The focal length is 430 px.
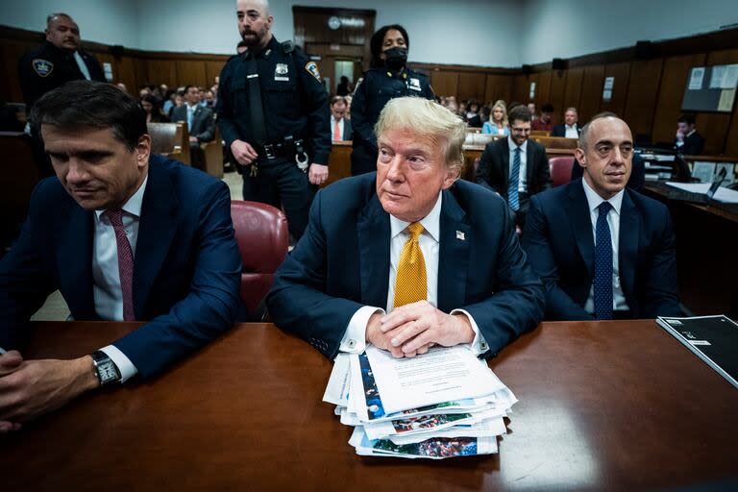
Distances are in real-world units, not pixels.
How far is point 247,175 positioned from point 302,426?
7.41 feet

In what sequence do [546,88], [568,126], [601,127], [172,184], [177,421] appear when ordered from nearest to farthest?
[177,421], [172,184], [601,127], [568,126], [546,88]

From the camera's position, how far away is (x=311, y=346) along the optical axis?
1.14 m

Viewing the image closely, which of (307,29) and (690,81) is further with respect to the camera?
(307,29)

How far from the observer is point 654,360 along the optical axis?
1.07m

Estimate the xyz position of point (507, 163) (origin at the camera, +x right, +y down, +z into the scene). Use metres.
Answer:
(1.28, -0.76, 4.01)

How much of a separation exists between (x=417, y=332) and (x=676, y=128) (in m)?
9.06

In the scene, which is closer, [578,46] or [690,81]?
[690,81]

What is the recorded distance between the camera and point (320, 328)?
3.69 feet

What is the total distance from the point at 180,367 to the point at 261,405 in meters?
0.27

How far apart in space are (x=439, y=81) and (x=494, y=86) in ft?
6.05

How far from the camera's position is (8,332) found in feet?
3.64

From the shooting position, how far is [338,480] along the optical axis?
0.72 m

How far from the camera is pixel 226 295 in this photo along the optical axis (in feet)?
4.09

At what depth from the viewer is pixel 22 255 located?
1306 mm

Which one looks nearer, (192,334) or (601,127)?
(192,334)

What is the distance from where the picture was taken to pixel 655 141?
841 cm

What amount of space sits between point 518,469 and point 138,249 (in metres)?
1.16

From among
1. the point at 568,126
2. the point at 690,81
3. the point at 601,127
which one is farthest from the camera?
the point at 568,126

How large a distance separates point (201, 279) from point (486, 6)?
15.0 m

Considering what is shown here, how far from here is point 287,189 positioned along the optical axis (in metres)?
2.84

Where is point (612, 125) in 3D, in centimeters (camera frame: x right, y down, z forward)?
(109, -54, 195)

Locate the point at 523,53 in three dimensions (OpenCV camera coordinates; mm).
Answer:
(4923, -6150, 13844)
